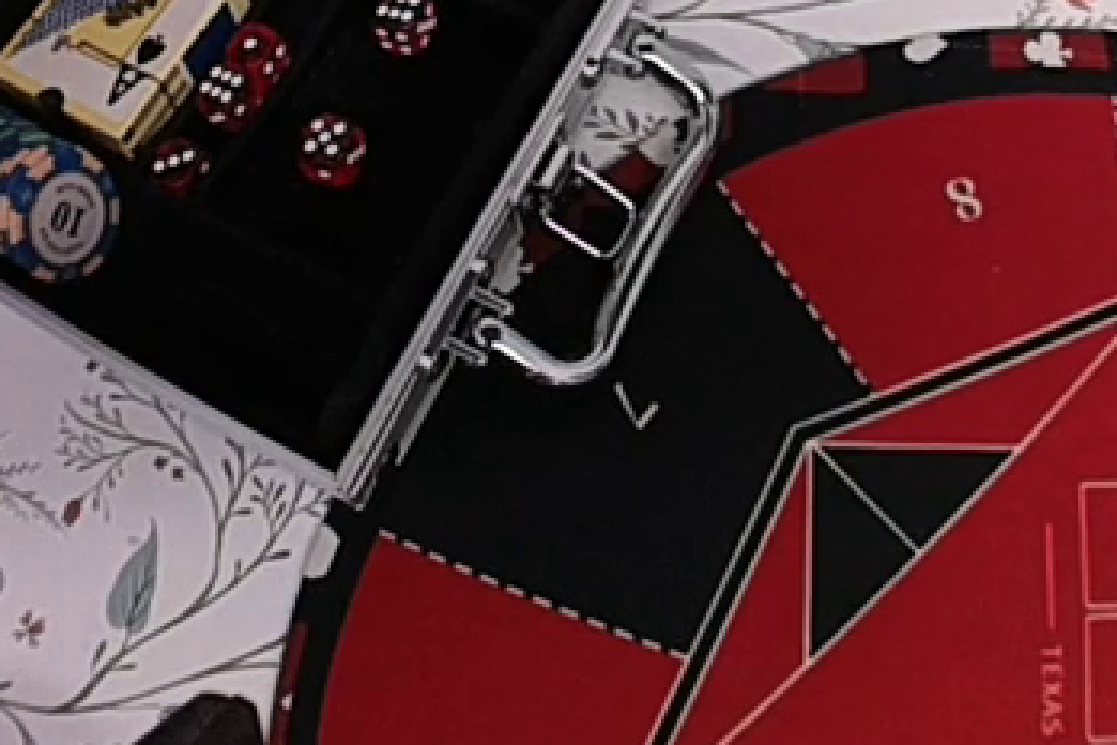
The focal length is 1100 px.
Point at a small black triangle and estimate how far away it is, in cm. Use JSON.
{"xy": [858, 550], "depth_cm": 27.9}
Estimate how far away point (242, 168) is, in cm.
30.5
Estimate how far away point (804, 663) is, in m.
0.27
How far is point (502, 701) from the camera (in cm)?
25.8
